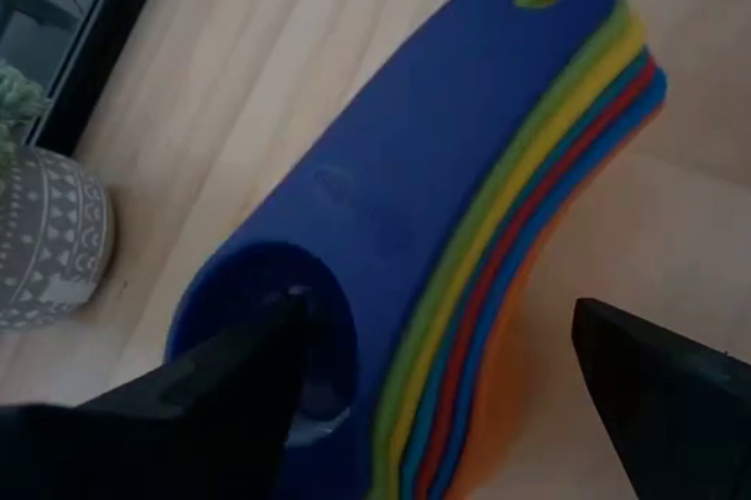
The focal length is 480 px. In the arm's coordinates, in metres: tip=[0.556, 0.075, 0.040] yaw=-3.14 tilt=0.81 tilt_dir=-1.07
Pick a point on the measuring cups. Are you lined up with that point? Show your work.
Measuring cups: pixel (420, 252)
Spot straight below the gripper: (452, 324)
Gap right in the picture ~ 0.007 m (measured in the arm's xy plane; from this camera angle, the point appears left of the landing spot)
Gap up in the picture ~ 0.007 m
Picture right, in the arm's axes = (cos(yaw), sin(yaw)) = (cos(-3.14), sin(-3.14)) = (-1.000, -0.002)
Picture up, in the arm's axes = (-sin(yaw), cos(yaw)) = (0.002, -1.000)
Move = gap right * picture right + gap up * picture up = 0.007 * (-1.000, -0.002) + 0.007 * (0.002, -1.000) = (-0.007, -0.007) m
Goal = tip + move = (0.556, 0.075) + (-0.007, -0.007) = (0.549, 0.068) m
Length of the move = sqrt((-0.007)**2 + (-0.007)**2) = 0.010 m
Lined up (within 0.02 m)? 0.010 < 0.02, so yes
